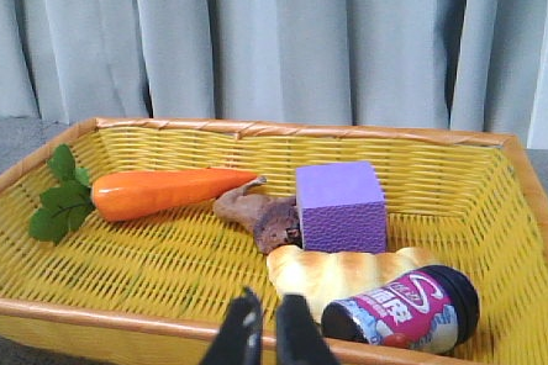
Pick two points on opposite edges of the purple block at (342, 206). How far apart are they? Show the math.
Real size ≈ 6.1 cm
Edge pixels: (298, 206), (385, 206)
Size in the image = 385 - 298 = 87 px
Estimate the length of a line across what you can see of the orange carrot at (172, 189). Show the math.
Real size ≈ 13.7 cm
Edge pixels: (93, 200), (256, 179)
Size in the image = √((256 - 93)² + (200 - 179)²) = 164 px
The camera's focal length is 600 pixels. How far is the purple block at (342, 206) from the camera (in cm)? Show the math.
Distance from the camera = focal length · real size / size in the image = 600 · 6.1 / 87 = 42.1 cm
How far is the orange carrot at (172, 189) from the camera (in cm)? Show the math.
Distance from the camera = focal length · real size / size in the image = 600 · 13.7 / 164 = 50.1 cm
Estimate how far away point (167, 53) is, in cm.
68.4
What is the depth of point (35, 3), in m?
0.721
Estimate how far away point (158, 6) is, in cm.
65.8
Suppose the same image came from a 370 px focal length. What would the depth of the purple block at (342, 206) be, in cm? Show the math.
Distance from the camera = focal length · real size / size in the image = 370 · 6.1 / 87 = 25.9 cm
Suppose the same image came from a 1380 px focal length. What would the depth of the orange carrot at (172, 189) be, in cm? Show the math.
Distance from the camera = focal length · real size / size in the image = 1380 · 13.7 / 164 = 115.3 cm
